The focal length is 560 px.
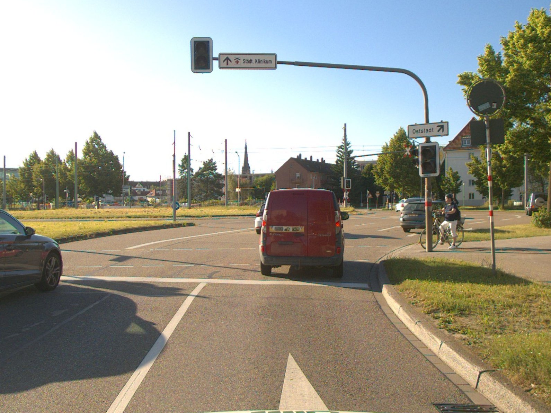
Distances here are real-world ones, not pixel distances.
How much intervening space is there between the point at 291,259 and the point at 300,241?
38cm

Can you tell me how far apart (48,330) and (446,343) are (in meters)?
4.49

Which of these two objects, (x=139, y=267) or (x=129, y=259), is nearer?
(x=139, y=267)

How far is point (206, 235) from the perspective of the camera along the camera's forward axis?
904 inches

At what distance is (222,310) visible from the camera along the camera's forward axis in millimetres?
7834

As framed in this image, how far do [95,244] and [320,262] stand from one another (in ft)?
33.1

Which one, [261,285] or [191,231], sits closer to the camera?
[261,285]

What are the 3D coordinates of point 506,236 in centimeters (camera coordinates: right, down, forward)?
(872, 108, 2124)

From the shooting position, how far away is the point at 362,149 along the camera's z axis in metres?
57.8

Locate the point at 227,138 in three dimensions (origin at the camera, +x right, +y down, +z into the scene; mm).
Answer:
(-6233, -8292, 71846)

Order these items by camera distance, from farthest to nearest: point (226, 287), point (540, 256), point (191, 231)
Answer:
1. point (191, 231)
2. point (540, 256)
3. point (226, 287)

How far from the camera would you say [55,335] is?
20.7 feet

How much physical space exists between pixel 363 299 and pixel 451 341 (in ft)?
10.2

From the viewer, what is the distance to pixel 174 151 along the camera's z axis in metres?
30.4

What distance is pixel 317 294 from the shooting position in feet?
30.0

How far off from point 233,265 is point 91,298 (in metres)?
4.85

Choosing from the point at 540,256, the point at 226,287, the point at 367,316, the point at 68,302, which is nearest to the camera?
the point at 367,316

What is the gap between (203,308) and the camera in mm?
7931

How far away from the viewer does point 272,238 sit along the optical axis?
36.0ft

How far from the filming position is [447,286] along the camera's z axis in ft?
28.6

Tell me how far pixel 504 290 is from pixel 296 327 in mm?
3554

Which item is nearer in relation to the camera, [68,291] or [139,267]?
[68,291]

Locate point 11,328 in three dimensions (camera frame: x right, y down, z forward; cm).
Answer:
(-316, 138, 664)
